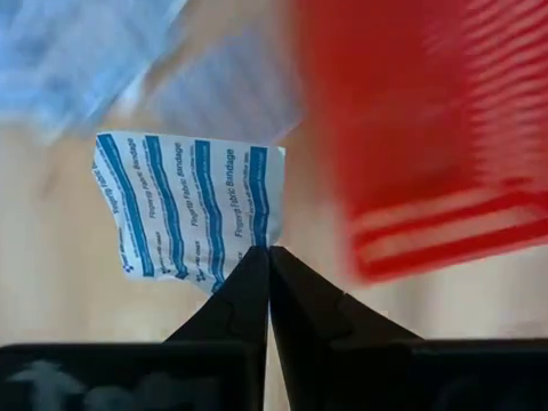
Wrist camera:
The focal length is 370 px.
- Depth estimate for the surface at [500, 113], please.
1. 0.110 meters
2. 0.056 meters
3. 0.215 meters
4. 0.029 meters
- 3.
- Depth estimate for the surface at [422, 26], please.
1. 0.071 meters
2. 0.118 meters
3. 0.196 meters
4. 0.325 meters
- 3.
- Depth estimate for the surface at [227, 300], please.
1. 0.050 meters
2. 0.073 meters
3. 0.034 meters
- 2.
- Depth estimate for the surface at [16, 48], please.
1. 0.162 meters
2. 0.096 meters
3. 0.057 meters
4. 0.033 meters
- 1.
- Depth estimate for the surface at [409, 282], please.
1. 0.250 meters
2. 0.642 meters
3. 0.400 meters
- 1.
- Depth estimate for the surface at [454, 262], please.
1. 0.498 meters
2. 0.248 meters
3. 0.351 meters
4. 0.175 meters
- 2.
